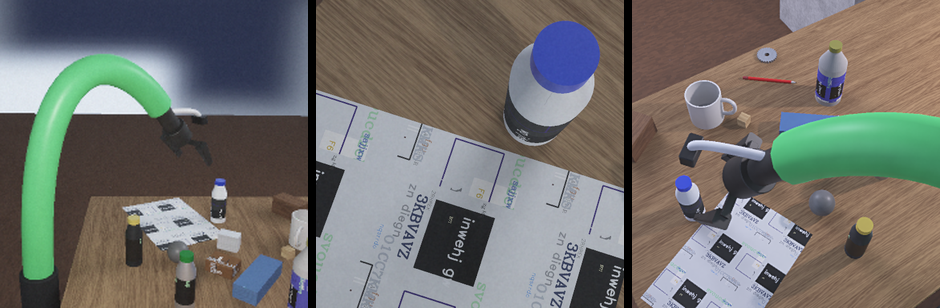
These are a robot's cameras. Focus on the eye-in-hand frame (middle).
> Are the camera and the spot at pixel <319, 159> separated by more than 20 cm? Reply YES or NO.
YES.
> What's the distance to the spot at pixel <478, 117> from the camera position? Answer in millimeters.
316 mm.
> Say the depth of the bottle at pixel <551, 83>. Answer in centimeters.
18.3 cm.
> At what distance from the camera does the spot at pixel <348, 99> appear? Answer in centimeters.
32.1 cm.
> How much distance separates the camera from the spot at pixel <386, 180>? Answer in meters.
0.313 m.
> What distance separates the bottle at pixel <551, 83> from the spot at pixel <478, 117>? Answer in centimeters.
13.6 cm.
